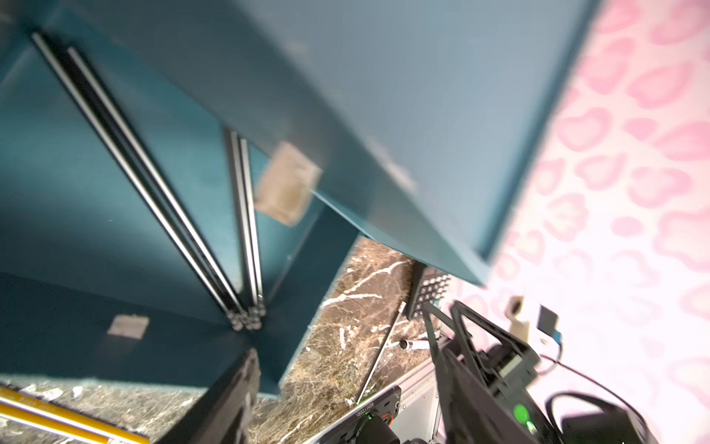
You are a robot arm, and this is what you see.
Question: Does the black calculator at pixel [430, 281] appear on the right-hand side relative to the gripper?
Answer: yes

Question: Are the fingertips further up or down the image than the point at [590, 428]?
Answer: up

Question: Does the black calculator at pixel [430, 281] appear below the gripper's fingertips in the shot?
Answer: no

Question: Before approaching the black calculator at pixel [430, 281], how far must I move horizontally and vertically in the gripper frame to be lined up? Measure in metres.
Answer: 0.16 to the right / 0.22 down

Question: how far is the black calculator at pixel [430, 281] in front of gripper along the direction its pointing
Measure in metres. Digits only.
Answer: 0.32

